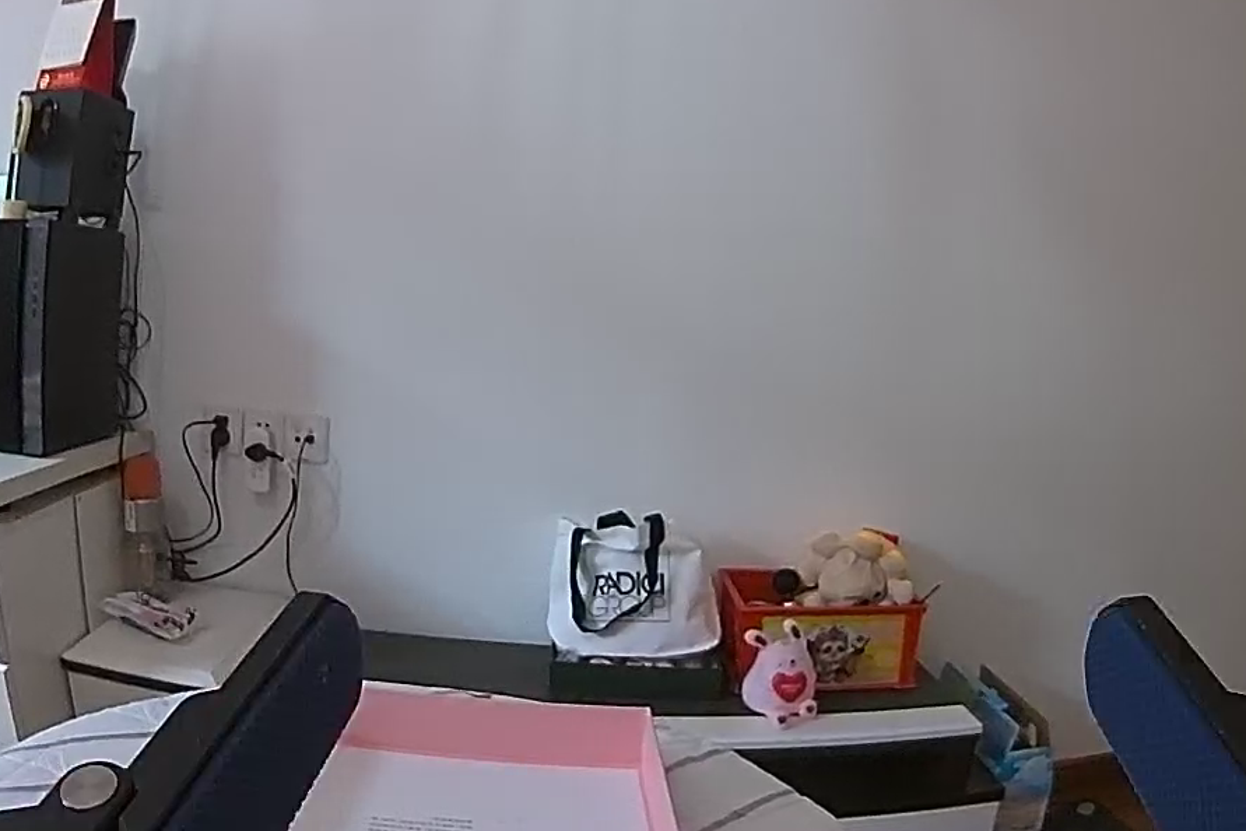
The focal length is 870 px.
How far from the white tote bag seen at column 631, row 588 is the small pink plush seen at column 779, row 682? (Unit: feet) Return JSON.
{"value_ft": 1.0}

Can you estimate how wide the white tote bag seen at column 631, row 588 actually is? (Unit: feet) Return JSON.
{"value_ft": 1.0}

